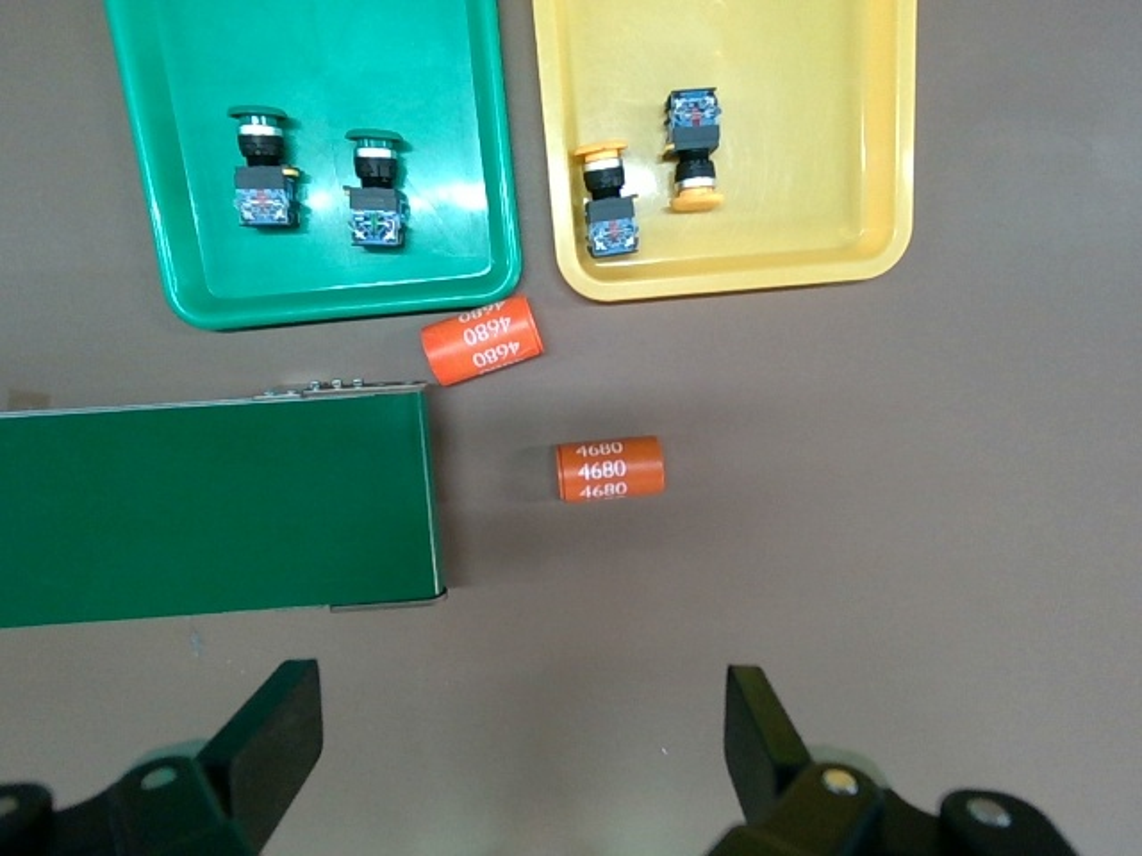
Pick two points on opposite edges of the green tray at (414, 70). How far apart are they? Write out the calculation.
Physical size ≈ 25.2 cm
Edges: (141, 167), (508, 135)
Size in pixels = √((508 - 141)² + (167 - 135)²) = 368 px
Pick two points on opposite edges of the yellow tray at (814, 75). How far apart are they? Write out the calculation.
Physical size ≈ 26.4 cm
Edges: (546, 150), (912, 150)
Size in pixels = 912 - 546 = 366 px
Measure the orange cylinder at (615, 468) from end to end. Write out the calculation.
Physical size ≈ 7.9 cm
Edges: (557, 474), (662, 464)
Size in pixels = √((662 - 557)² + (474 - 464)²) = 105 px
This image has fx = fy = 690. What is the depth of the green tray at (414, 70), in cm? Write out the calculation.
Distance = focal length · physical size / size in pixels = 690 · 25.2 / 368 = 47.2 cm
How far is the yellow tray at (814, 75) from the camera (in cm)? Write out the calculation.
Distance = focal length · physical size / size in pixels = 690 · 26.4 / 366 = 49.8 cm
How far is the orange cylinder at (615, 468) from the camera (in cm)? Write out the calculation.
Distance = focal length · physical size / size in pixels = 690 · 7.9 / 105 = 51.9 cm
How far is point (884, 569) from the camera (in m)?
0.593
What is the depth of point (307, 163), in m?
0.497
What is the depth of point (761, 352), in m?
0.548
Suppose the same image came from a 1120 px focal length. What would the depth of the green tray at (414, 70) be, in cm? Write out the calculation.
Distance = focal length · physical size / size in pixels = 1120 · 25.2 / 368 = 76.7 cm
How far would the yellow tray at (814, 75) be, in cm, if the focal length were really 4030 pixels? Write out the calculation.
Distance = focal length · physical size / size in pixels = 4030 · 26.4 / 366 = 290.7 cm
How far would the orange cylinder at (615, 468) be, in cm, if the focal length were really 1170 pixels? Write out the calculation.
Distance = focal length · physical size / size in pixels = 1170 · 7.9 / 105 = 88.0 cm
